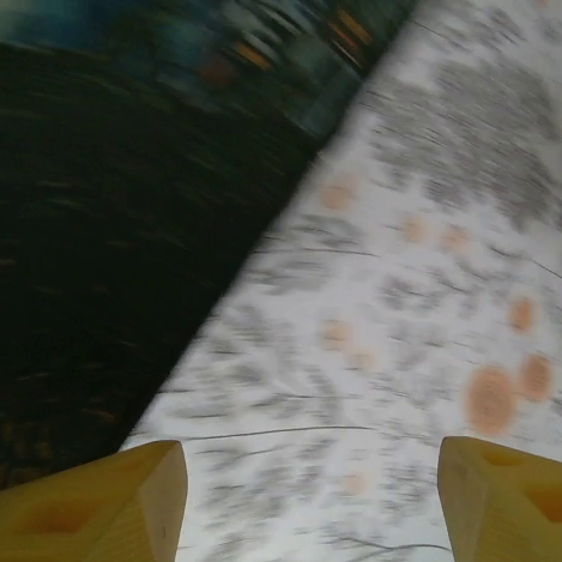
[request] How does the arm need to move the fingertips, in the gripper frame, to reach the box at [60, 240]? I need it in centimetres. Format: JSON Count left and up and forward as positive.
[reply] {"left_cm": 8.5, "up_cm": 1.7, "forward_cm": 8.1}
